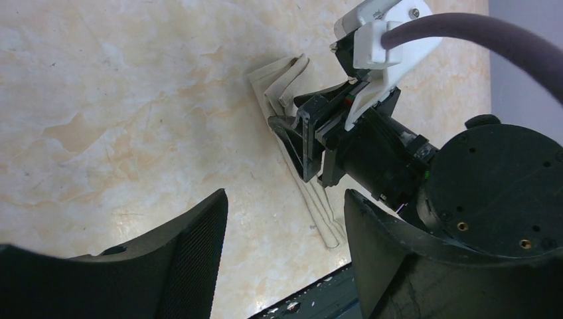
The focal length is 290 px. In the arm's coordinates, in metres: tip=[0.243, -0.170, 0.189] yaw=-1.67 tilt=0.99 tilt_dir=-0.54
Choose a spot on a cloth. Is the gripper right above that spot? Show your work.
Cloth: at (278, 81)
Where the gripper would land: (193, 175)
Offset right in the picture ≈ 0.088 m
Offset up in the picture ≈ 0.106 m
Picture right, in the arm's axes = (cos(yaw), sin(yaw)) = (cos(-1.67), sin(-1.67)) = (-0.099, -0.995)
Picture up, in the arm's axes = (-sin(yaw), cos(yaw)) = (0.995, -0.099)
Move = offset right × picture right + offset up × picture up = 0.088 × (-0.099, -0.995) + 0.106 × (0.995, -0.099) = (0.097, -0.098) m
Target = tip + move = (0.243, -0.170) + (0.097, -0.098) = (0.340, -0.268) m
Distance to move = √(0.097² + (-0.098)²) = 0.138 m
Lined up (within 0.02 m)? 0.138 ≥ 0.02, so no
